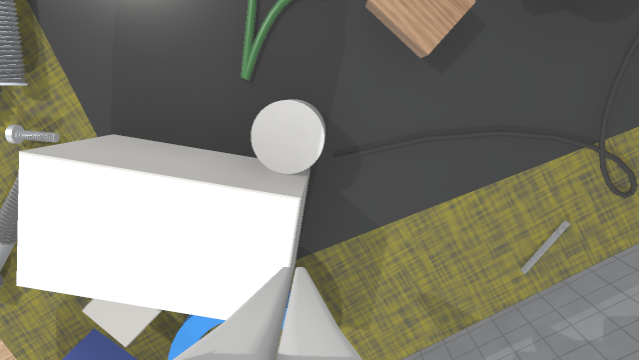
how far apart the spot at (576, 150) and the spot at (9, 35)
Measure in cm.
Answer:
Around 33.4 cm
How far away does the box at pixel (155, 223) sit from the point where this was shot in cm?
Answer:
Around 18.6 cm
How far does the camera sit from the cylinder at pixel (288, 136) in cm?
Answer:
Around 22.1 cm
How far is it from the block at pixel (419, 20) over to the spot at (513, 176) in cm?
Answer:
Around 11.1 cm
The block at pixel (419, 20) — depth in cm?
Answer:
Around 22.3 cm
